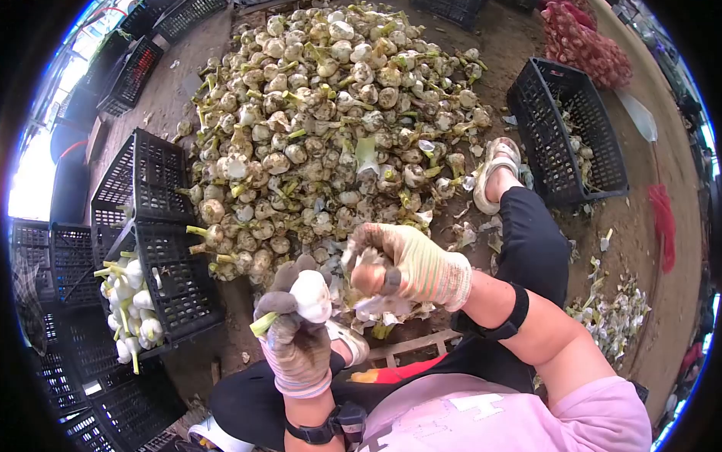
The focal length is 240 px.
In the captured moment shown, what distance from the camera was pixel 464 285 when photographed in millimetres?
204

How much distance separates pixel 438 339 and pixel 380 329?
16.1 cm

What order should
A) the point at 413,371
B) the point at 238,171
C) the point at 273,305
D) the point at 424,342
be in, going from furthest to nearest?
the point at 424,342 > the point at 238,171 > the point at 413,371 > the point at 273,305

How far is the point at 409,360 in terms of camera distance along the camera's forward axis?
580mm

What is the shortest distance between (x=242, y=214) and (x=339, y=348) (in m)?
0.41

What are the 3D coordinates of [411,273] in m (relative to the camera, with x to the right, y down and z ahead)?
(0.045, 0.042, 0.204)

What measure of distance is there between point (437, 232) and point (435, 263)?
0.42 metres

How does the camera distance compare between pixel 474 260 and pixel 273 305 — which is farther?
pixel 474 260

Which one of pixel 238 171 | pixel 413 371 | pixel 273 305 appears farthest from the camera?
pixel 238 171

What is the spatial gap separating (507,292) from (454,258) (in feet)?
0.24

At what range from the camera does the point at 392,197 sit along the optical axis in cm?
59.8

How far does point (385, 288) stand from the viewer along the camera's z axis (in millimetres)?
194

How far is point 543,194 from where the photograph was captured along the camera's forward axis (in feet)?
1.94

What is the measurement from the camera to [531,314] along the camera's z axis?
0.20 m

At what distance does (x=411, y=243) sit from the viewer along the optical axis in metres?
0.22

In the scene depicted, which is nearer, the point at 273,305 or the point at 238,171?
the point at 273,305

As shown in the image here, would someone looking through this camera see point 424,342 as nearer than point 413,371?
No

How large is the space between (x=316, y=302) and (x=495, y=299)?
0.17m

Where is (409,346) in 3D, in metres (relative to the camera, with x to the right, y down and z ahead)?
(0.127, 0.317, 0.557)

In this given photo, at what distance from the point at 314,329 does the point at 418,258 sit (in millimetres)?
139

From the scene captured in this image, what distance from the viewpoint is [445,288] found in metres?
0.21

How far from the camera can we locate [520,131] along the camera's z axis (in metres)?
0.61

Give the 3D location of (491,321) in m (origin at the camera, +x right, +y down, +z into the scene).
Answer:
(0.143, 0.104, 0.214)
